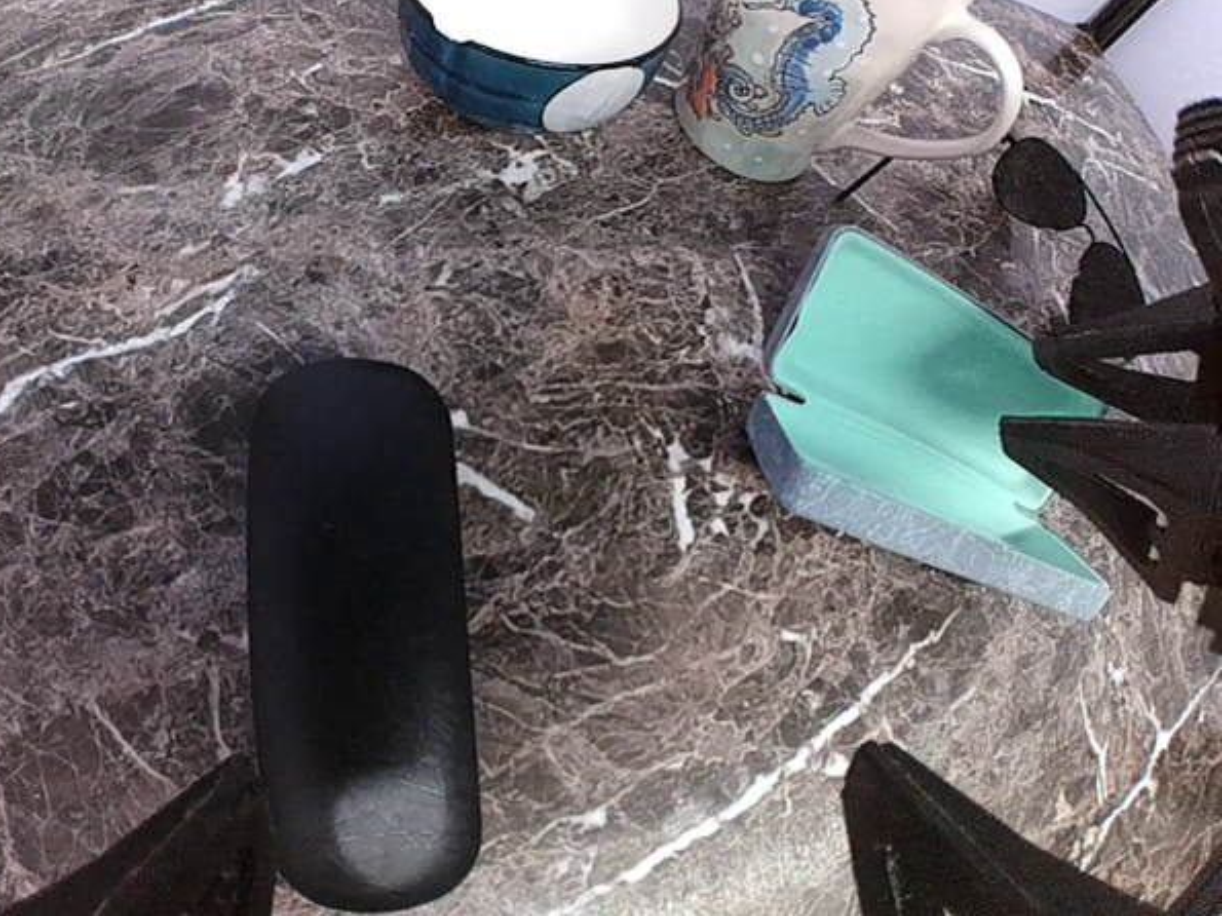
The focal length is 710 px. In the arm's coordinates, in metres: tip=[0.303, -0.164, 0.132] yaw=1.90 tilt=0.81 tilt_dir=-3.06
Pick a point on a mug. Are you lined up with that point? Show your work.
Mug: pixel (826, 13)
Going straight down, the gripper lands at: (480, 746)
Offset right in the picture ~ 0.104 m
Offset up in the picture ~ 0.225 m
Picture right, in the arm's axes = (cos(yaw), sin(yaw)) = (cos(1.90), sin(1.90)) = (-0.323, 0.946)
Picture up, in the arm's axes = (-sin(yaw), cos(yaw)) = (-0.946, -0.323)
Move = offset right * picture right + offset up * picture up = 0.104 * (-0.323, 0.946) + 0.225 * (-0.946, -0.323) = (-0.246, 0.026) m
Target = tip + move = (0.303, -0.164) + (-0.246, 0.026) = (0.057, -0.138) m
Distance to move = sqrt((-0.246)**2 + 0.026**2) = 0.247 m
Lined up (within 0.02 m)? 0.247 >= 0.02, so no
